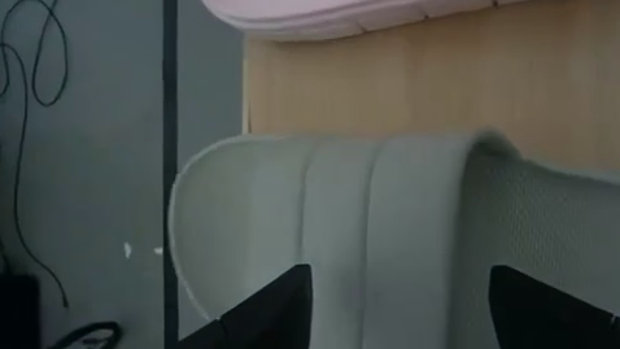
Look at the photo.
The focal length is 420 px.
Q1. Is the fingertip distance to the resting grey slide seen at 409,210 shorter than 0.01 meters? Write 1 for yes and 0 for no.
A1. 0

